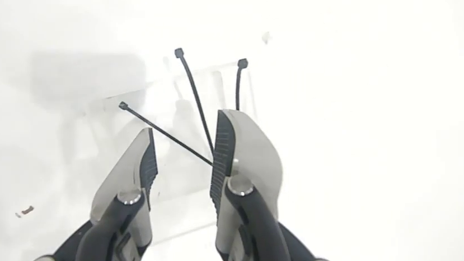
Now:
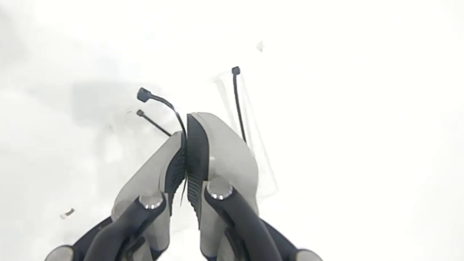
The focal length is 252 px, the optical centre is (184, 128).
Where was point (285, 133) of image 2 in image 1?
[282, 137]
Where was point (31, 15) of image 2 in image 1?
out of view
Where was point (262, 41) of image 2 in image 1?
[270, 30]
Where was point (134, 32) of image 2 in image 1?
[122, 0]
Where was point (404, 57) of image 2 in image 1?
[416, 67]
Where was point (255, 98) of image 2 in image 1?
[255, 96]
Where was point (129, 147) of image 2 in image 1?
[104, 139]
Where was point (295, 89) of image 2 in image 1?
[299, 90]
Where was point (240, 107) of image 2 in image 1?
[237, 105]
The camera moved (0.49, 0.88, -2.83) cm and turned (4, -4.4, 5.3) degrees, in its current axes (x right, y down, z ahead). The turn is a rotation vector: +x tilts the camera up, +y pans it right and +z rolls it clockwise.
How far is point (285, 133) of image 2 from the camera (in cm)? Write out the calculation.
Match in image 1: (282, 137)
Lens distortion: small
With the camera's turn undone = (282, 137) rotated by (-4, 4.4, -5.3) degrees = (307, 145)
Shift in x = 307 - 285 = 22 px
Pixels from centre = 307 - 184 = 123 px
Depth = (focal length · move right - pixels from centre · move ahead) / shift = (252 · 0.49 - 123 · (-2.83)) / 22 = (123.48 - (-348.09)) / 22 = 471.57 / 22 = 21.4 cm
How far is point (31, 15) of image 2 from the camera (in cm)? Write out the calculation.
Match in image 1: out of view, so can't triangulate
Depth ≈ 18.5 cm
